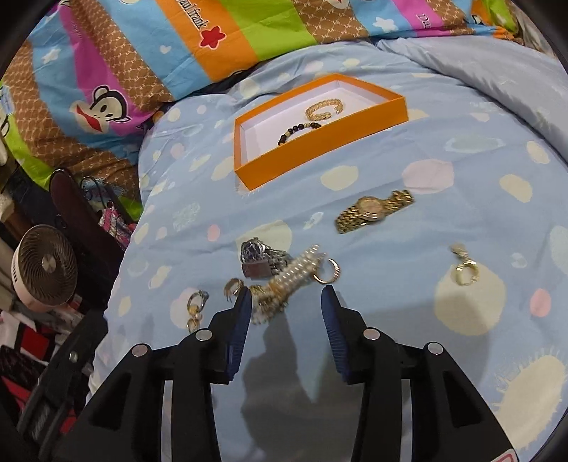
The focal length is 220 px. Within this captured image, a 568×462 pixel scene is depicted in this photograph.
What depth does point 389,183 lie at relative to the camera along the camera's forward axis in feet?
0.52

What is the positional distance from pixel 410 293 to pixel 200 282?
174 mm

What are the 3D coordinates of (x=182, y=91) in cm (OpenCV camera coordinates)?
(-28.6, -41.0, 46.3)

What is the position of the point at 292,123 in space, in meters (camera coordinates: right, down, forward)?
(0.011, -0.175, 0.302)

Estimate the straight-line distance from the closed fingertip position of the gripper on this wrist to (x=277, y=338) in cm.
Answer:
2.8

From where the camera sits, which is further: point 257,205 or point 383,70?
point 383,70

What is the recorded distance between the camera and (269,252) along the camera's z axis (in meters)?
0.17

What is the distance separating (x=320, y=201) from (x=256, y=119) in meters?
0.27

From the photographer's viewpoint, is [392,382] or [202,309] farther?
[202,309]

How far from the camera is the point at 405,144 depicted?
175mm

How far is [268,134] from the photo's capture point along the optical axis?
1.022ft

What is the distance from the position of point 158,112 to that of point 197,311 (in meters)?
0.63

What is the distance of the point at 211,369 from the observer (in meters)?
0.06

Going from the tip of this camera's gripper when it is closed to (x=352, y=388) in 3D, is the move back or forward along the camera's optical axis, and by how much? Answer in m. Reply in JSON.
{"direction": "back", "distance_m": 0.035}

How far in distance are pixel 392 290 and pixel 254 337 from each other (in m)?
0.09

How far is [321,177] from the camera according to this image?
0.20 m

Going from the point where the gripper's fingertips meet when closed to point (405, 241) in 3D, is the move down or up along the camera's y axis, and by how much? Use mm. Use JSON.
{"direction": "up", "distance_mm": 35}

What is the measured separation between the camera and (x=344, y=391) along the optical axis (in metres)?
0.10

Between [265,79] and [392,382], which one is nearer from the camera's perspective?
[392,382]

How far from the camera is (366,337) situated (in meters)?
0.07

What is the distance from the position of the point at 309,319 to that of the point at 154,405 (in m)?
0.10

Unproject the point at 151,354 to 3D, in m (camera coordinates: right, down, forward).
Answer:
(-0.050, 0.043, 0.062)

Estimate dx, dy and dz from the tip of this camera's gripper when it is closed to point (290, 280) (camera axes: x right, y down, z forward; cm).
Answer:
(0.2, -1.1, 0.7)

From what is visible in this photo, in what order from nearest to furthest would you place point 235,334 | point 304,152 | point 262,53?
point 235,334
point 304,152
point 262,53

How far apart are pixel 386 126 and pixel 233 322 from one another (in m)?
0.23

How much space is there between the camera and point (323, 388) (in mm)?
101

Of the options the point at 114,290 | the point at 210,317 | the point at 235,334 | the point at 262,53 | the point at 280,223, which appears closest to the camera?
the point at 235,334
